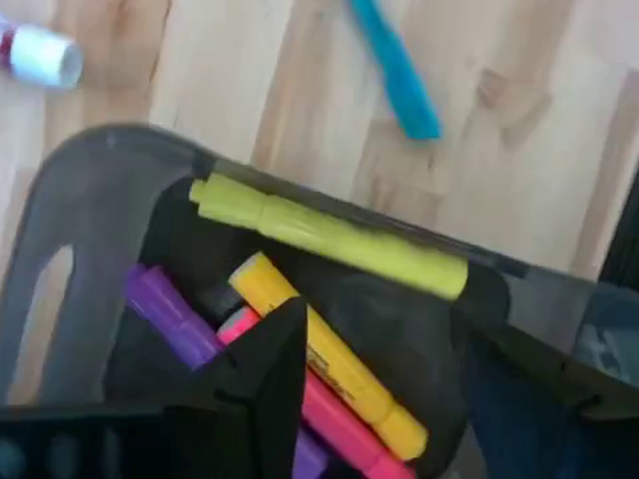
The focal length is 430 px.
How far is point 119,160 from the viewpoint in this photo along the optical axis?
17.9cm

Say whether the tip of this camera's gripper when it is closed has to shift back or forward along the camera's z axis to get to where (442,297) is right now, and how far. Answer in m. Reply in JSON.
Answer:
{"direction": "forward", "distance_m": 0.080}

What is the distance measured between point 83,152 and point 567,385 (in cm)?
18.4

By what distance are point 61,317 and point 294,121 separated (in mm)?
128

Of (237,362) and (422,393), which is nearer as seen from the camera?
(237,362)

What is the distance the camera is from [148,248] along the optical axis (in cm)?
18.6

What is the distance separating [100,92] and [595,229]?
0.768ft

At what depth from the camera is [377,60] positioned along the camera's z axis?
17.8 centimetres

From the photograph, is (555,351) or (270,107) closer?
(555,351)

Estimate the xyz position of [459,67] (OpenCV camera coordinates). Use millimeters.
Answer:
(63, -77, 189)

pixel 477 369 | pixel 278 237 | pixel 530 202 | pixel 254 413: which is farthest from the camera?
pixel 530 202

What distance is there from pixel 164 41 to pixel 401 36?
0.10 metres

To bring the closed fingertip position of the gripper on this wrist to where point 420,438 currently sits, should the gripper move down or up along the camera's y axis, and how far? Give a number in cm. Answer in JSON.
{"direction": "down", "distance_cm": 6.9}

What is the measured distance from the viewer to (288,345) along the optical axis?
0.08m

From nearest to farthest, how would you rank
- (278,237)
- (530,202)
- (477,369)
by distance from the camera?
1. (477,369)
2. (278,237)
3. (530,202)

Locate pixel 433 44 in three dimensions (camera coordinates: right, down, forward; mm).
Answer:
(50, -85, 186)

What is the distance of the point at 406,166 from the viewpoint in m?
0.19

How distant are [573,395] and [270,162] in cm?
15.0

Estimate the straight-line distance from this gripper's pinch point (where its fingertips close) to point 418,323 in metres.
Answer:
0.10

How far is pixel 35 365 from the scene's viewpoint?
0.19 metres

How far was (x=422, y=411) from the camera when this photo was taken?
0.21 meters

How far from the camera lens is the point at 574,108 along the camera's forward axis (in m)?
0.20

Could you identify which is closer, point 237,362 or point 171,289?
point 237,362

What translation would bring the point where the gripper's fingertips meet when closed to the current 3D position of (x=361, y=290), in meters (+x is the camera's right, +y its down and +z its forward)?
(0.003, 0.004, 0.090)

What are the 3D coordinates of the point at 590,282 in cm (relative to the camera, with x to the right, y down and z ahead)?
(14.0, 2.2, 21.3)

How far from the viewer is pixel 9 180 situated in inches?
6.93

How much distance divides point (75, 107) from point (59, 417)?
0.17 meters
